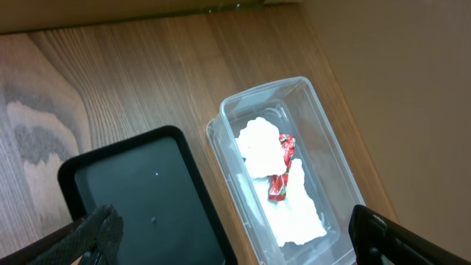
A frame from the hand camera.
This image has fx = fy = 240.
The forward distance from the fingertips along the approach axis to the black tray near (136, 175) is 25.2 centimeters.
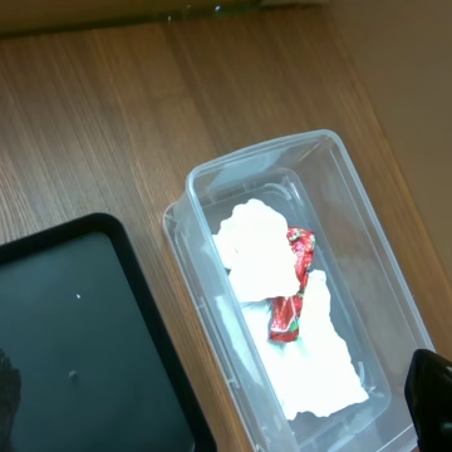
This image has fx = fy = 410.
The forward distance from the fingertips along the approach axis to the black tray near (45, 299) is 25.2 centimeters.
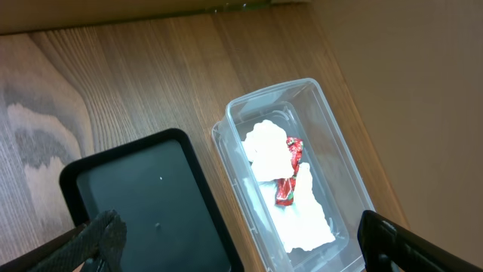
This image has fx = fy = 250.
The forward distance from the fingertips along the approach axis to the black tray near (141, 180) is 25.2 centimeters.
